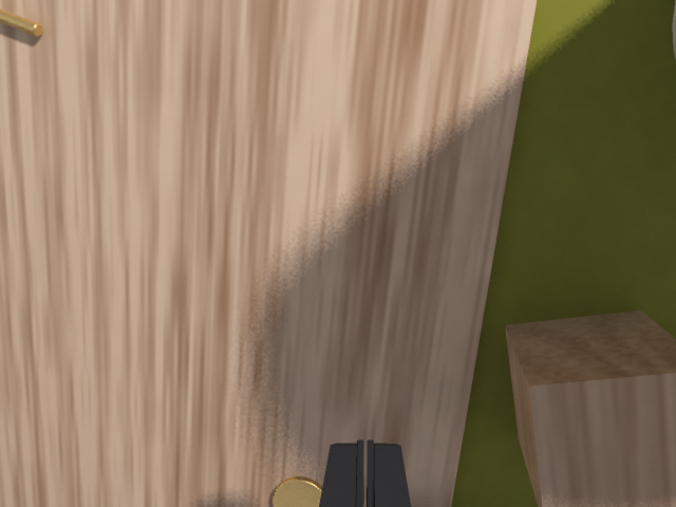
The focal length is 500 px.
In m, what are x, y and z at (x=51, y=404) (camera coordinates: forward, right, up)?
(0.168, -0.093, -0.049)

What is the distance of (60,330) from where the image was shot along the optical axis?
0.529ft

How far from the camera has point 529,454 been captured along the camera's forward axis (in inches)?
4.69

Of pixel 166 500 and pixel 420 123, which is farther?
pixel 166 500

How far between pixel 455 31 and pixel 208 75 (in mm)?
65

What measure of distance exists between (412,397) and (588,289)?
2.28 inches

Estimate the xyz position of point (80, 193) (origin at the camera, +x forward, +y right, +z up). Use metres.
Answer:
(0.150, -0.074, 0.017)

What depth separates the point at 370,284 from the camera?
140 millimetres

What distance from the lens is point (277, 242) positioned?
5.58 inches

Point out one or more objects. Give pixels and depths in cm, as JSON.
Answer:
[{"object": "block", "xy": [613, 413], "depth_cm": 10.0}, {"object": "coin", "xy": [297, 492], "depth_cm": 15.7}]

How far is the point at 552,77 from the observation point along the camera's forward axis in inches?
4.75

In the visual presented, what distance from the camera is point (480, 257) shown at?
13.2cm

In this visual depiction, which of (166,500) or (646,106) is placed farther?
(166,500)

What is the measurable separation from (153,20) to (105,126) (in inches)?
1.26

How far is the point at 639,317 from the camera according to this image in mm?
125

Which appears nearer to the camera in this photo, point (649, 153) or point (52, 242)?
point (649, 153)

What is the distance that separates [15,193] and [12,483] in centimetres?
10.2

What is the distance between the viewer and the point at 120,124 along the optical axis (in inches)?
5.61
